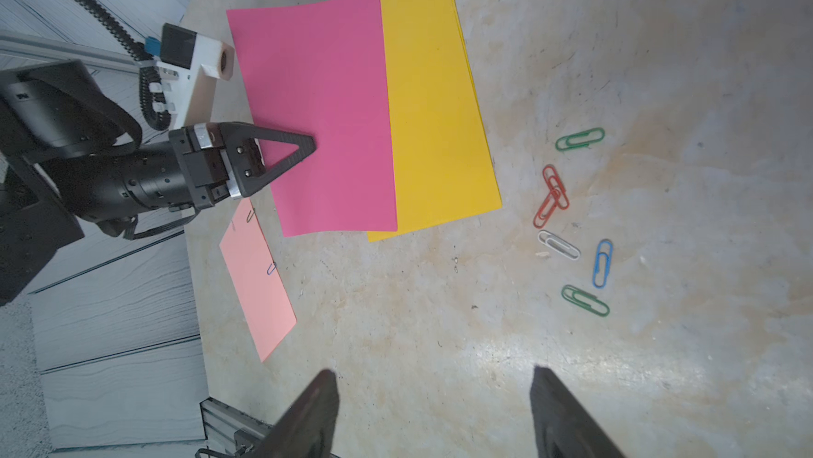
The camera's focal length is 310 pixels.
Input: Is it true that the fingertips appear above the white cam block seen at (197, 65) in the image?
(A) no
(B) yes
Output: A
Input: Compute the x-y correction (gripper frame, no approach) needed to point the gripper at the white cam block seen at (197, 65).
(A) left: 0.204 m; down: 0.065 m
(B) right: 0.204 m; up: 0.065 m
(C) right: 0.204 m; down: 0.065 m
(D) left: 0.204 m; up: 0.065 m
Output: D
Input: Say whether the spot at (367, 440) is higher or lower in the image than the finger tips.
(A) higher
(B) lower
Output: B
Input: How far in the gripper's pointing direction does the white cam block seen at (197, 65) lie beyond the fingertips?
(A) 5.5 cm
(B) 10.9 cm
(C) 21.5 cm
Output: C
